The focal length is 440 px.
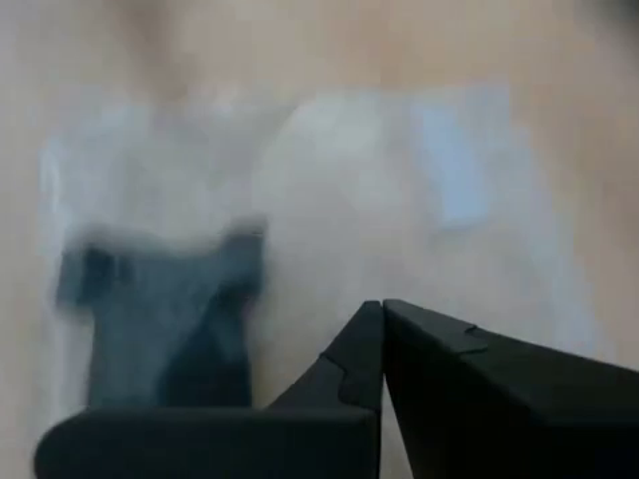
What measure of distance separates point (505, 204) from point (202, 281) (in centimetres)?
10.4

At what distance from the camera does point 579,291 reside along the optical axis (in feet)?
0.447

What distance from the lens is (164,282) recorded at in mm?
135

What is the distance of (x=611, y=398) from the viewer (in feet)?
0.133

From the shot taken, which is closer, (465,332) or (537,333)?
(465,332)

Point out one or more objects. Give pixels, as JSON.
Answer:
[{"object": "clear bag", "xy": [312, 200]}]

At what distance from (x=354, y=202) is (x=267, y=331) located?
1.98 inches

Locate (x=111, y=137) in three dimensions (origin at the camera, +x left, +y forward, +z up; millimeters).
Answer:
(71, 150, 35)

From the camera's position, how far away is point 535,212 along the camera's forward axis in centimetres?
14.6

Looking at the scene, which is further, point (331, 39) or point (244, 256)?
point (331, 39)

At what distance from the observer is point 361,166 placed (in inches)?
5.89

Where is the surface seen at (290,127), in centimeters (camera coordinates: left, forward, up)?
(1.0, 15.4, 4.0)

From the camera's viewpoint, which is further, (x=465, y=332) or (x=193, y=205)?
(x=193, y=205)

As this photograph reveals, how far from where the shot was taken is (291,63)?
0.539ft

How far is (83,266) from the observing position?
0.134m

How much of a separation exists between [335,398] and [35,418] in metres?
0.102

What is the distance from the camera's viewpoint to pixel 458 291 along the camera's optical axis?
5.31 inches

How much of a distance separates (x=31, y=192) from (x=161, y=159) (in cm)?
4.1
